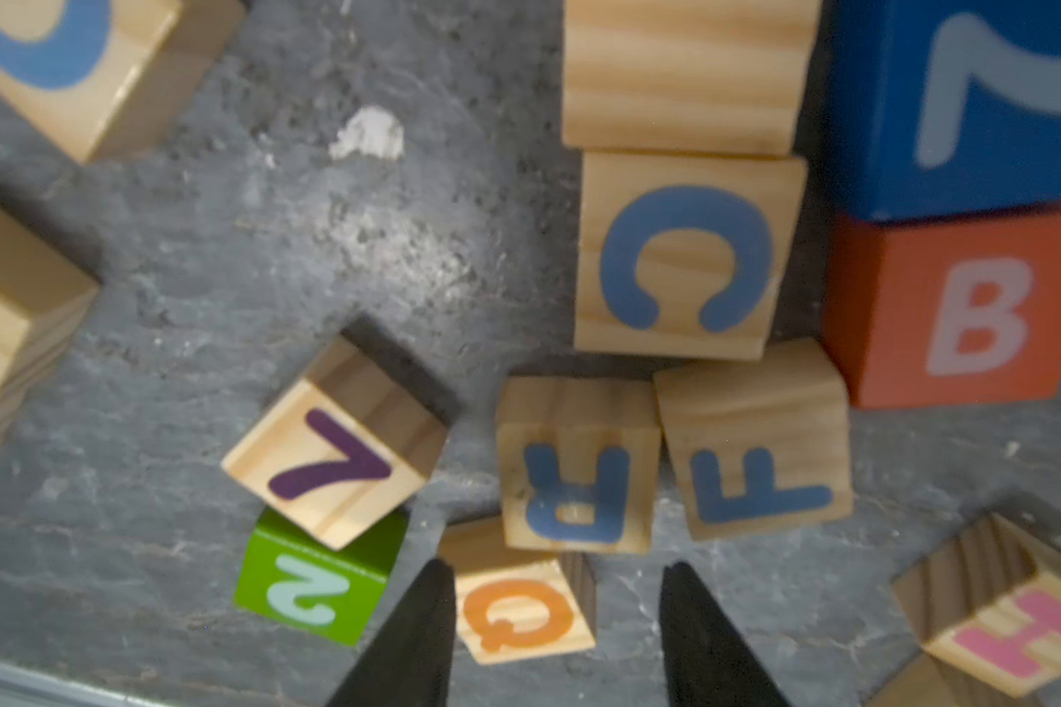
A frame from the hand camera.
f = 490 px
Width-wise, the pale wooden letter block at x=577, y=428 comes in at three centimetres.
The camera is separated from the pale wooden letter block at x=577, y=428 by nine centimetres.
